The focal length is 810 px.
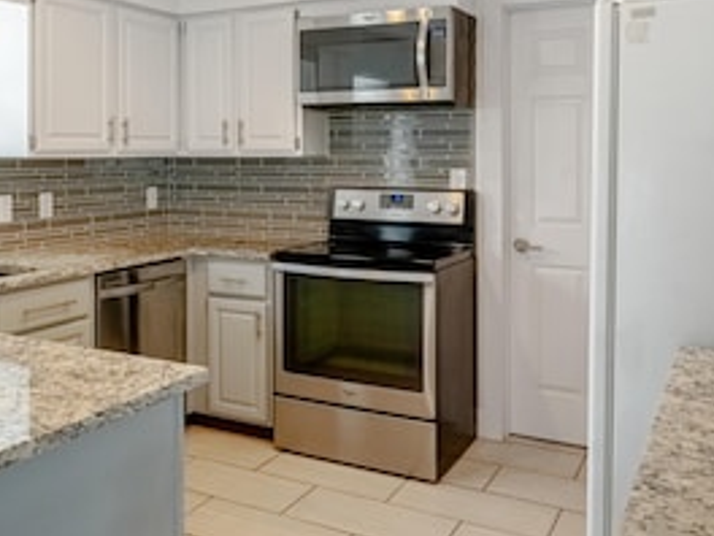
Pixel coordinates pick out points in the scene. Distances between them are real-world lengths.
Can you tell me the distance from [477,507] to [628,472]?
1253mm

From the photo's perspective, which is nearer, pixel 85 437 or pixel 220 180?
pixel 85 437

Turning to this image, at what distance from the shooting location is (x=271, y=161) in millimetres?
4327

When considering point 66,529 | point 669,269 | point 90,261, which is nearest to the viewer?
point 66,529

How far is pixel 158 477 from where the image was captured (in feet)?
5.55

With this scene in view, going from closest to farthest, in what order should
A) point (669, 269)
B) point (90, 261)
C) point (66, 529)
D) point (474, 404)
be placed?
point (66, 529), point (669, 269), point (90, 261), point (474, 404)

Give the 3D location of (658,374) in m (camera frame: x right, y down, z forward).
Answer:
(0.71, 0.24, 2.12)

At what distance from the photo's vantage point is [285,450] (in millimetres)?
3795

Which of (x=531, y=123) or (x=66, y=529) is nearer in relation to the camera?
(x=66, y=529)

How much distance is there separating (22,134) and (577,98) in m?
2.52

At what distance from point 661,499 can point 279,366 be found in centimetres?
264

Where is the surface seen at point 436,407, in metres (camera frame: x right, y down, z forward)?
(0.30, 0.55, 3.52)

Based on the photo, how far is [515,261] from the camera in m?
4.01

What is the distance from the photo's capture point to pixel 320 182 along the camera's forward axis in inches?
167

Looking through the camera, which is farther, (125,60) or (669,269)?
(125,60)

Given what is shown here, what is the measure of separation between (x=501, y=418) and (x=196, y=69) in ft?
7.55

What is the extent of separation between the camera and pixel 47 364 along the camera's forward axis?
169 centimetres

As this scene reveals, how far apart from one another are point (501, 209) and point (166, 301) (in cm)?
163

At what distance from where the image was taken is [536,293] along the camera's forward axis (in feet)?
13.1

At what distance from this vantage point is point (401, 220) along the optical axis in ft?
13.2

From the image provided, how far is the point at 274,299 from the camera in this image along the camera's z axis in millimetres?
3736

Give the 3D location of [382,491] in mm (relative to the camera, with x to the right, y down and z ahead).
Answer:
(77, 865, 3440)

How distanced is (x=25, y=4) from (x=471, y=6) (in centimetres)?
203
